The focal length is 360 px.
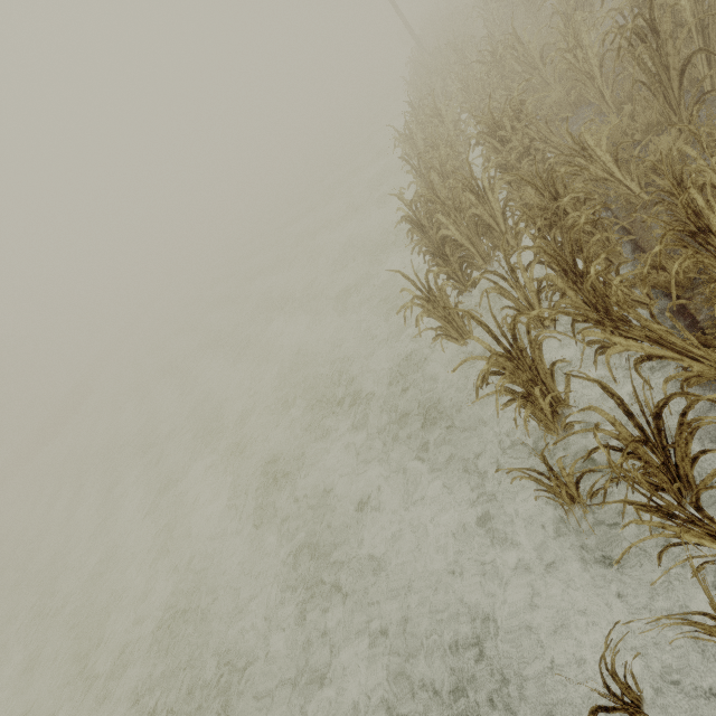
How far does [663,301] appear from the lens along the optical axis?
3.80 meters

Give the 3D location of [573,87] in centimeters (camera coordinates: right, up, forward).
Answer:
(438, 550, 729)

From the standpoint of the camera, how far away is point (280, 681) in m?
4.43

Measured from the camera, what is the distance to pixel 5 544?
2183 centimetres

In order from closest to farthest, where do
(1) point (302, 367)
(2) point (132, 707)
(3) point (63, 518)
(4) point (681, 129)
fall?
1. (4) point (681, 129)
2. (2) point (132, 707)
3. (1) point (302, 367)
4. (3) point (63, 518)

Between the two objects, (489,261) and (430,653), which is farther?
(489,261)

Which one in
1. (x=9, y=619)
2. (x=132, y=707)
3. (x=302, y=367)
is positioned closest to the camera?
(x=132, y=707)

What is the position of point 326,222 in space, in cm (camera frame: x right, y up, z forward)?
(-158, 672, 1770)

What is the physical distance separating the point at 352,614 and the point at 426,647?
1.07 m

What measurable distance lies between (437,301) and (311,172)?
109 ft

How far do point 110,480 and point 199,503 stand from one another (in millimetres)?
9887

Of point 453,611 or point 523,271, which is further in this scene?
point 523,271

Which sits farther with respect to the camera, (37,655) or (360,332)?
(37,655)

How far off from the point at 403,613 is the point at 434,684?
0.66 meters

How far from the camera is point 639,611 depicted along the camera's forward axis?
8.94 ft

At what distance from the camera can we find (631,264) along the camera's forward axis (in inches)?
172

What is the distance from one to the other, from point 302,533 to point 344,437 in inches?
65.9

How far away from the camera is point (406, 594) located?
4.01m

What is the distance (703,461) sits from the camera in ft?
9.68

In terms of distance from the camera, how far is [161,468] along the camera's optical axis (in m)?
12.2
